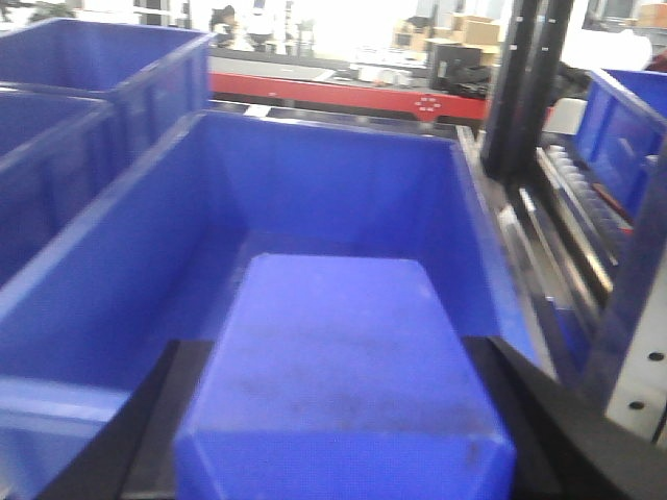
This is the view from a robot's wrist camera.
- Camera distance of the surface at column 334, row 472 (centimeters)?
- The camera is 6.5 cm from the surface at column 334, row 472.
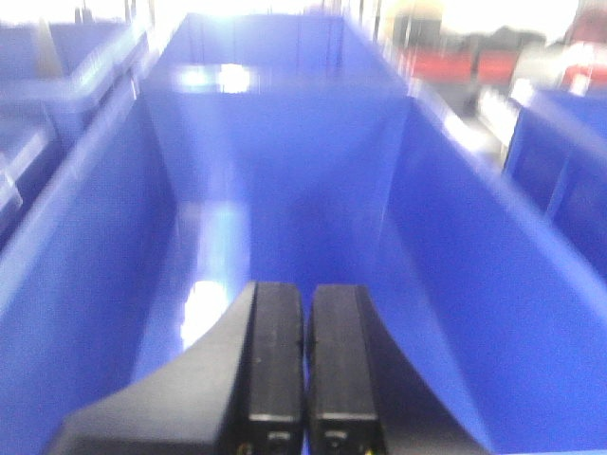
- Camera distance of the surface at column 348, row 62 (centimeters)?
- The camera is 86.7 cm from the surface at column 348, row 62.
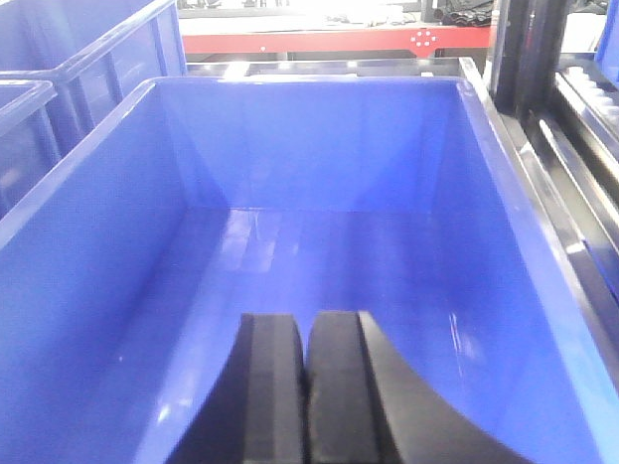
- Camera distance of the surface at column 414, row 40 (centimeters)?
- The camera is 221.5 cm from the surface at column 414, row 40.
